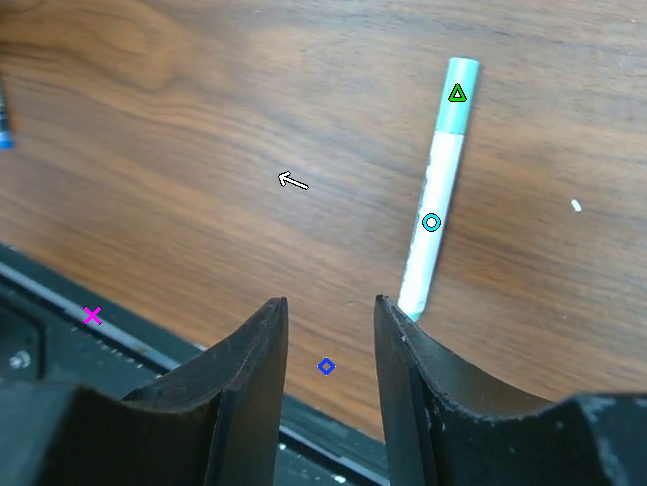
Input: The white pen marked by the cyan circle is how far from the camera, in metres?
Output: 0.209 metres
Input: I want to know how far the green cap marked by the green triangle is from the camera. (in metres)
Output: 0.191 metres
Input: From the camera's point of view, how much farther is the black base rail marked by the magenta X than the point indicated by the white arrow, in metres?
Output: 0.096 metres
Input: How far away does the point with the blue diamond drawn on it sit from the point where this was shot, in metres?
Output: 0.262 metres
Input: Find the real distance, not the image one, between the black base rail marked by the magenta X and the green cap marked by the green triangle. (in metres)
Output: 0.297 metres
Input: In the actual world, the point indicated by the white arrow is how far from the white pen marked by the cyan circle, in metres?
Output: 0.085 metres
